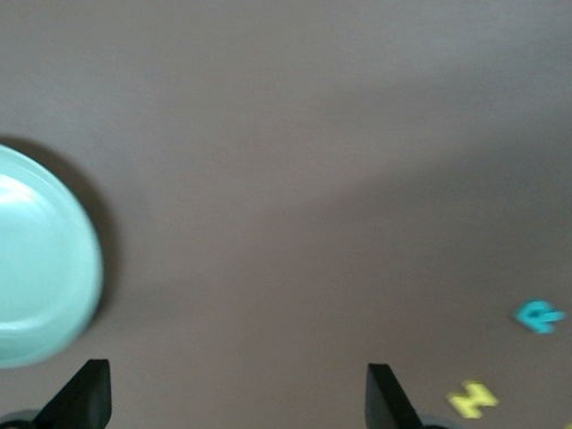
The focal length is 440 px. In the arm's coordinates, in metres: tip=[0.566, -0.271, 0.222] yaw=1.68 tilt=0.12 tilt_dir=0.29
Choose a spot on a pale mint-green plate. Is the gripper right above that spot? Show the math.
Pale mint-green plate: pixel (2, 253)
Going straight down, the gripper lands at: (248, 237)
Offset right in the picture ≈ -0.217 m
Offset up in the picture ≈ -0.008 m
Picture right, in the arm's axes = (cos(yaw), sin(yaw)) = (cos(1.68), sin(1.68)) = (-0.109, 0.994)
Picture up, in the arm's axes = (-sin(yaw), cos(yaw)) = (-0.994, -0.109)
Move = offset right × picture right + offset up × picture up = -0.217 × (-0.109, 0.994) + (-0.008) × (-0.994, -0.109) = (0.032, -0.215) m
Target = tip + move = (0.566, -0.271) + (0.032, -0.215) = (0.598, -0.486) m
Distance to move = √(0.032² + (-0.215)²) = 0.217 m
Lined up (within 0.02 m)? 0.217 ≥ 0.02, so no
